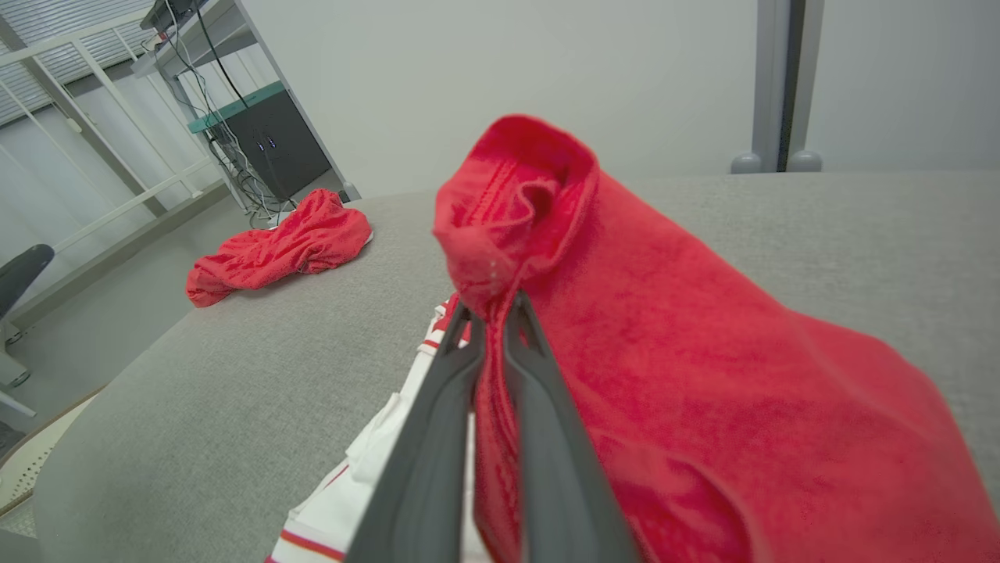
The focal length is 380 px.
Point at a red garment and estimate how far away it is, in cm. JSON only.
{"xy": [317, 239], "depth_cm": 39.0}
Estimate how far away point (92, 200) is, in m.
2.211
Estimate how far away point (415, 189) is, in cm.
95.7
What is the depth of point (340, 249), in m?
0.381
